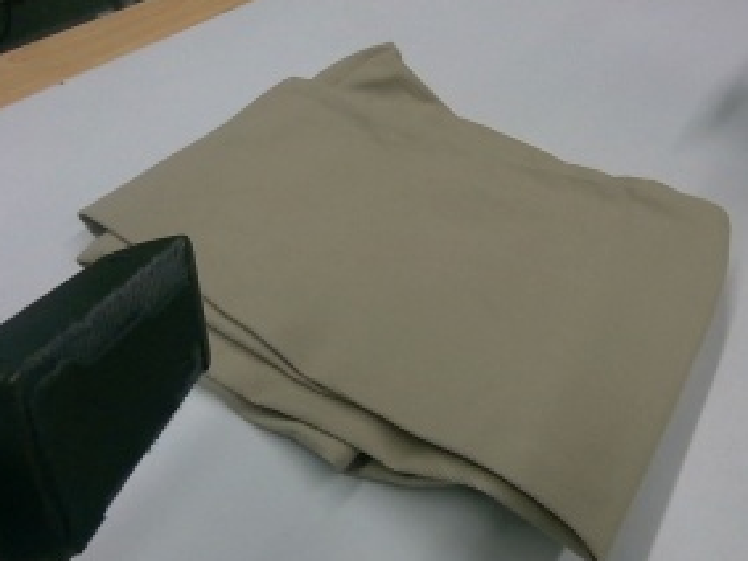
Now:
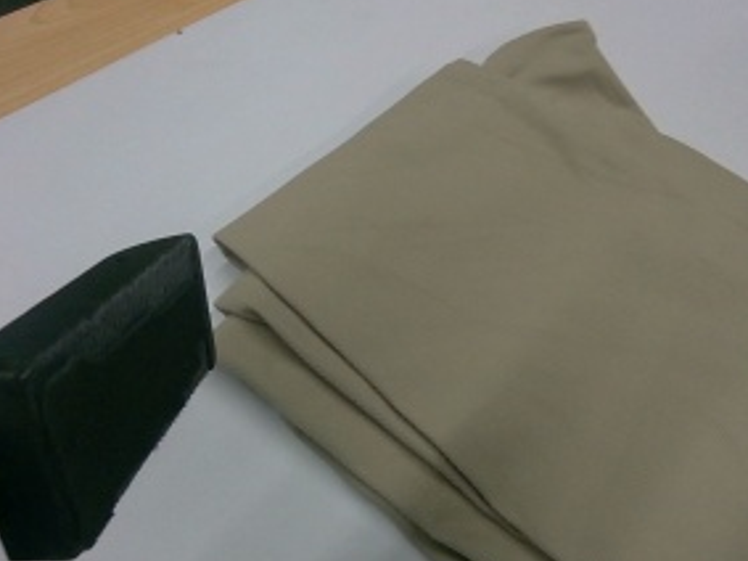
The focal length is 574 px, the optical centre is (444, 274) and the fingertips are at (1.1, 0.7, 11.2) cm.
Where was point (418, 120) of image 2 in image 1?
[258, 120]
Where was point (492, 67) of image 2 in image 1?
[320, 80]
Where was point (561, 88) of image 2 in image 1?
[376, 91]
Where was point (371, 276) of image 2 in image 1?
[213, 228]
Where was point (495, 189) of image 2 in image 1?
[318, 162]
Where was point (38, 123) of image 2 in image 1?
out of view
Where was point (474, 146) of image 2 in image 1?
[302, 134]
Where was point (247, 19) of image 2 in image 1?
[122, 70]
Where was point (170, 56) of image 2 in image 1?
[56, 98]
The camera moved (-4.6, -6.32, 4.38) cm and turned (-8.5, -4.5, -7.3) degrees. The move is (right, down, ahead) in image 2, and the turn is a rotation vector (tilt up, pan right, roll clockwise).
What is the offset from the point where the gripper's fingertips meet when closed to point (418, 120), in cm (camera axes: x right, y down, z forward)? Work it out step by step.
Same point in image 1: (258, 120)
Lens distortion: small
Without the rotation = (258, 120) rotated by (8.5, 4.5, 7.3) degrees = (325, 8)
Shift in y = 8 - 120 = -112 px
Pixels from centre = 8 - 274 = -266 px
Depth = (focal length * move down - pixels from centre * move ahead) / shift = (574 * (-6.32) - (-266) * 4.38) / (-112) = (-3627.68 - (-1165.08)) / (-112) = -2462.6 / (-112) = 22.0 cm
Right of the camera = (x - centre x) * depth / focal length = (418 - 444) * 22.0 / 574 = -1.0 cm
Down from the camera = (y - centre y) * depth / focal length = (120 - 274) * 22.0 / 574 = -5.9 cm
From the fingertips = (right, down, depth) - fingertips = (-1.0, -5.9, 22.0) - (1.1, 0.7, 11.2) = (-2.1, -6.6, 10.8) cm
If I closed now, would that point be between the fingertips? no
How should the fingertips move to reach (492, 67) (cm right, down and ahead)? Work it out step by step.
Same point in image 1: (320, 80)
Lens distortion: small
Without the rotation = (320, 80) rotated by (8.5, 4.5, 7.3) degrees = (392, -30)
Shift in x = 392 - 492 = -100 px
Pixels from centre = 392 - 444 = -52 px
Depth = (focal length * move right - pixels from centre * move ahead) / shift = (574 * (-4.6) - (-52) * 4.38) / (-100) = (-2640.4 - (-227.76)) / (-100) = -2412.64 / (-100) = 24.1 cm
Right of the camera = (x - centre x) * depth / focal length = (492 - 444) * 24.1 / 574 = 2.0 cm
Down from the camera = (y - centre y) * depth / focal length = (67 - 274) * 24.1 / 574 = -8.7 cm
From the fingertips = (right, down, depth) - fingertips = (2.0, -8.7, 24.1) - (1.1, 0.7, 11.2) = (0.9, -9.4, 12.9) cm
If I closed now, would that point be between the fingertips? no
